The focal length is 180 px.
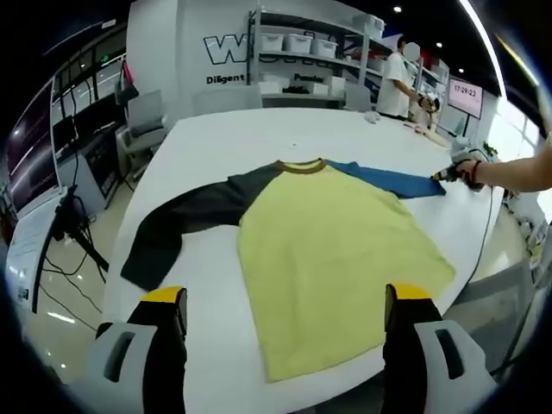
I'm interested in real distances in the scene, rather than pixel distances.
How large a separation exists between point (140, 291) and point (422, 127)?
2.143m

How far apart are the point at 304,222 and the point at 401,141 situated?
0.828 meters

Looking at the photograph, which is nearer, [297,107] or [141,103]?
[141,103]

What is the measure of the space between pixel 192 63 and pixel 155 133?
111.3 centimetres

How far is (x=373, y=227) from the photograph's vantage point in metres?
0.310

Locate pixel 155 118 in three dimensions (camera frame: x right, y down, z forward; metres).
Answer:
(-1.426, -1.014, 1.559)

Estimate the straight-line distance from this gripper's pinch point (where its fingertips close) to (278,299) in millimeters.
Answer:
113

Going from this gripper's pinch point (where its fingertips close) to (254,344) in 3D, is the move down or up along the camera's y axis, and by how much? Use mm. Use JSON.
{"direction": "down", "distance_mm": 111}

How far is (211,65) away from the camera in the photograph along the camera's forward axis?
1.796 metres

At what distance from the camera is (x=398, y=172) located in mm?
477

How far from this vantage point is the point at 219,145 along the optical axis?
0.553 metres

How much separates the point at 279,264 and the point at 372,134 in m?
0.790

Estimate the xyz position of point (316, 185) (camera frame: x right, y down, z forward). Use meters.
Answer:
(0.079, -0.046, 0.392)

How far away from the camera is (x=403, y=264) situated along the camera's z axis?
248 mm

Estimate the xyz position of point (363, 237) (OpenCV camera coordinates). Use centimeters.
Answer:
(14.5, 5.3, 29.2)

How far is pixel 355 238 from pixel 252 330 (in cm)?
21.7

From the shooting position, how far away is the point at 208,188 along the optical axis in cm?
36.2

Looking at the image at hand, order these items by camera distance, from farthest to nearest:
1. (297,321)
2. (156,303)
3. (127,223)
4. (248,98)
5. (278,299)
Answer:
(248,98) > (127,223) > (278,299) > (297,321) > (156,303)

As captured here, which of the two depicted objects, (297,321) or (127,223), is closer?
(297,321)

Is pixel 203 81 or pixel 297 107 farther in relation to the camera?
pixel 297 107

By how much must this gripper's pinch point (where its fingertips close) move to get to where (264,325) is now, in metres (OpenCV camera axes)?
(-0.016, 0.093, 0.063)

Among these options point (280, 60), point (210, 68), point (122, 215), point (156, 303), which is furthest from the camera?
point (280, 60)

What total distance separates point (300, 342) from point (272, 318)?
47mm

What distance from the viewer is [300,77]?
2.302 metres

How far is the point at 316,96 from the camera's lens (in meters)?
2.011

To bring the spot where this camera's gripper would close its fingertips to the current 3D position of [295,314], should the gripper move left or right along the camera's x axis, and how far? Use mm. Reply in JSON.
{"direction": "right", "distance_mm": 22}

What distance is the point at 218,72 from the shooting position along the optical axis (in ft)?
6.236
